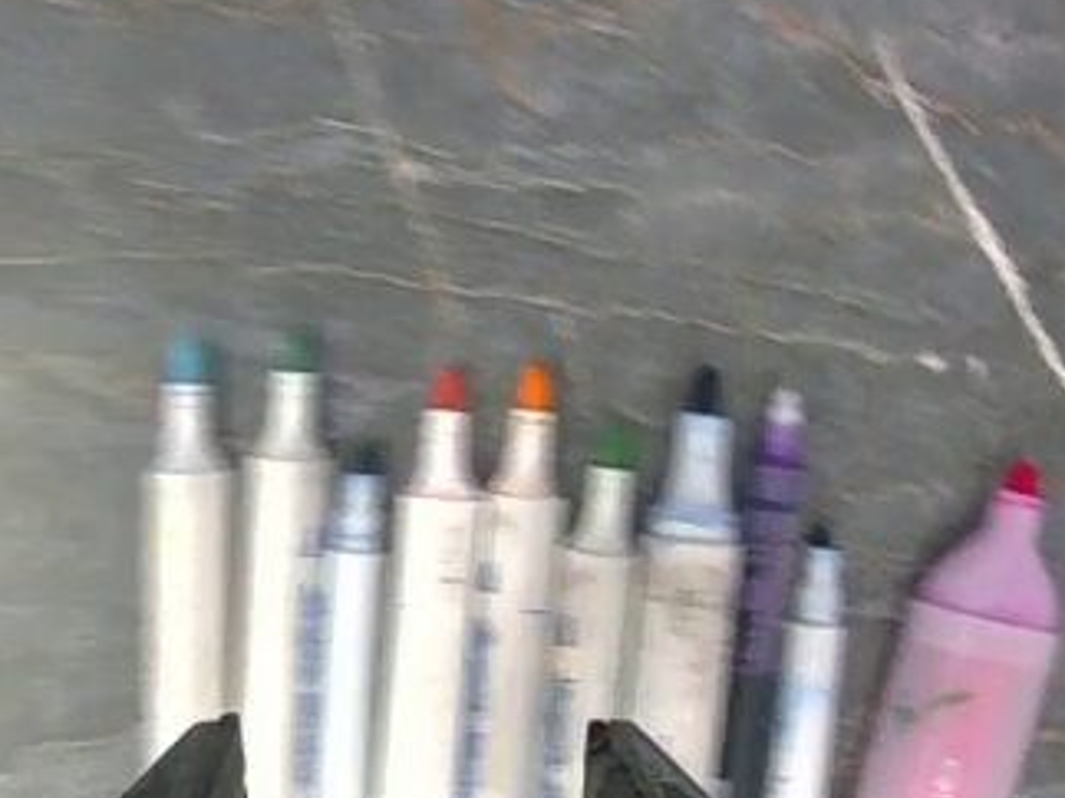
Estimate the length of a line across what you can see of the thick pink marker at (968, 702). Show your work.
Actual size ~ 2.3 cm
Opposite edges: (889, 678), (1037, 723)
Size in pixels = sqrt((1037 - 889)**2 + (723 - 678)**2) = 155 px
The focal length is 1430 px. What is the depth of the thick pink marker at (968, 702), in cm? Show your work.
Depth = focal length * actual size / size in pixels = 1430 * 2.3 / 155 = 21.2 cm
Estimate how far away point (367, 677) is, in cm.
22.7
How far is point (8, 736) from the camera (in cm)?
23.6
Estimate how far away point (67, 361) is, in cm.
22.7
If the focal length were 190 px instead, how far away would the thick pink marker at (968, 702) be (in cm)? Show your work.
Depth = focal length * actual size / size in pixels = 190 * 2.3 / 155 = 2.8 cm
